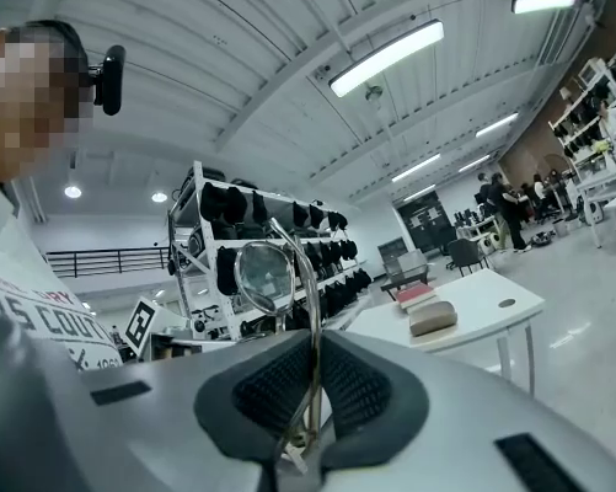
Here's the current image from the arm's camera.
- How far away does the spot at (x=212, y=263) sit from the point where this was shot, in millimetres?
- ~888 millimetres
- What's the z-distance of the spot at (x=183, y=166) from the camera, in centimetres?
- ~197.3 centimetres
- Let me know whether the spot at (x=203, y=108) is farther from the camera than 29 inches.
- Yep
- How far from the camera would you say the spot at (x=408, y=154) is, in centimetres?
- ~358.9 centimetres
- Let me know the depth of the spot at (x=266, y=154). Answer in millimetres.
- ~2406 millimetres
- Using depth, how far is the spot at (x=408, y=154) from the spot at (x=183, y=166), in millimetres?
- ~4320 millimetres
